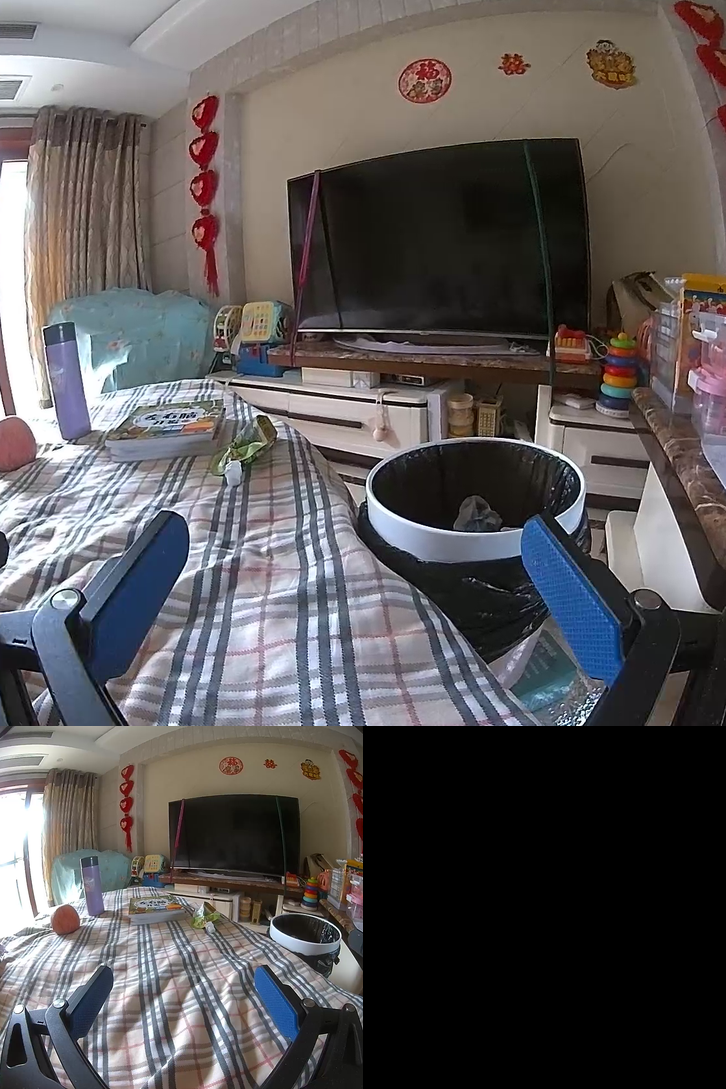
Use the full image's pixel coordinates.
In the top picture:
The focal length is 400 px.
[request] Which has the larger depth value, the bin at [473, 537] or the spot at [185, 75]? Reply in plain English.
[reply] The spot at [185, 75] is further away.
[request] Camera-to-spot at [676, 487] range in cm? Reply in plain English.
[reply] That's 41 centimeters.
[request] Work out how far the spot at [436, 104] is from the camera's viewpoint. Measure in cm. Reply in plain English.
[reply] The camera is 146 centimeters from the spot at [436, 104].
